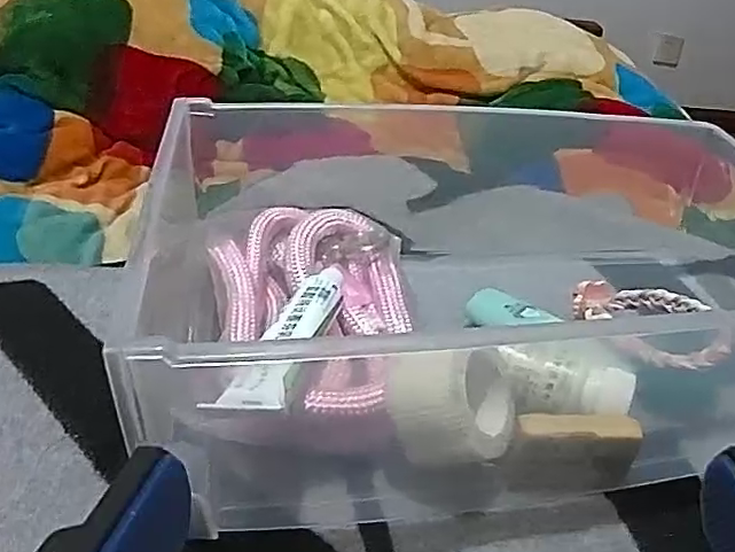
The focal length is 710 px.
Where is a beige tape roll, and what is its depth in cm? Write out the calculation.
Position in the image: (450, 401)
Opposite edges: (390, 412), (514, 402)
Size in pixels = √((514 - 390)² + (412 - 402)²) = 124 px
Actual size ≈ 3.2 cm
Depth = focal length · actual size / size in pixels = 710 · 3.2 / 124 = 18.3 cm
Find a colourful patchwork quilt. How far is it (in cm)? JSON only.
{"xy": [23, 156], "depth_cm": 52.6}
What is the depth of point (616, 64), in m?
0.858
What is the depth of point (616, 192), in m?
0.337
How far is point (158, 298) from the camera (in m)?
0.176
